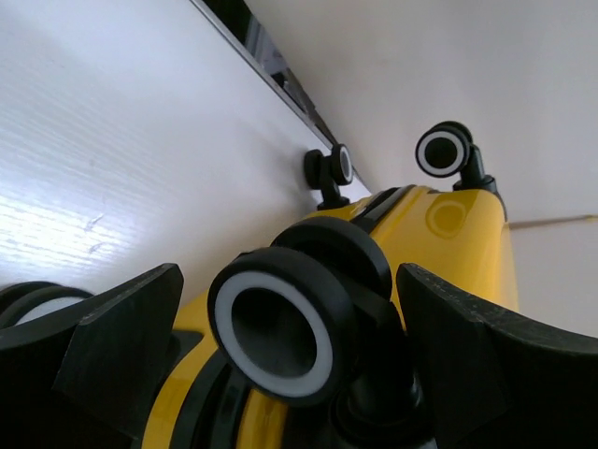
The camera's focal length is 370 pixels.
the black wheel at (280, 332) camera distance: 12.1 centimeters
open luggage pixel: No open luggage in this image
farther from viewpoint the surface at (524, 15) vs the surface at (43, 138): The surface at (524, 15)
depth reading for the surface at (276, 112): 43.9 centimeters
